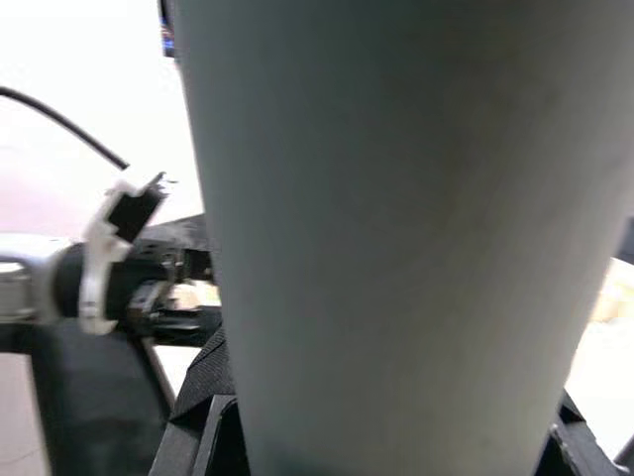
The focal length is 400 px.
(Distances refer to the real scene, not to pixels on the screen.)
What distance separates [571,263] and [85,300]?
276 mm

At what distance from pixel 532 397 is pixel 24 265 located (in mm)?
321

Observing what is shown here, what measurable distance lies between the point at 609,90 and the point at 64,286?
0.984ft

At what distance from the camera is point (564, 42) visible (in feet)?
0.142

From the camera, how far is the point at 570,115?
4.5 centimetres

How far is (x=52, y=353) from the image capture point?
1.033 ft

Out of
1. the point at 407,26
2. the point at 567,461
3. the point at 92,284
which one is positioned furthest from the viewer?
the point at 92,284

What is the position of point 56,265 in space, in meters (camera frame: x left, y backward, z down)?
(0.170, -0.261, 0.021)

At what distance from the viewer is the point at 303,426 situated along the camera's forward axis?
62mm

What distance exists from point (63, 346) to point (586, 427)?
360mm

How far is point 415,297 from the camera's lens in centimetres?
5.1

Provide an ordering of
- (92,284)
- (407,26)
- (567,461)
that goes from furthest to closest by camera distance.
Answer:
(92,284)
(567,461)
(407,26)

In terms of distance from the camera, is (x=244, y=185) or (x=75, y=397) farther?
(x=75, y=397)

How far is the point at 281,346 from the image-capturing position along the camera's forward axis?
58 millimetres

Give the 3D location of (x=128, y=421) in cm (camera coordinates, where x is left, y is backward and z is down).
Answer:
(13.1, -27.7, 13.1)

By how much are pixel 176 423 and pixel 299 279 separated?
1.43 inches

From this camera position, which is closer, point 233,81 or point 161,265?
point 233,81

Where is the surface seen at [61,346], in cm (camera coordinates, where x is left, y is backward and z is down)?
(20.5, -32.1, 9.1)

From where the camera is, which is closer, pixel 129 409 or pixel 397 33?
pixel 397 33

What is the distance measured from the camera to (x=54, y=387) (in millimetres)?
293

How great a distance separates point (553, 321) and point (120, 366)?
0.330m

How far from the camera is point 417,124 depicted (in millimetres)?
45

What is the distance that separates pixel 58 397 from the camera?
0.942ft
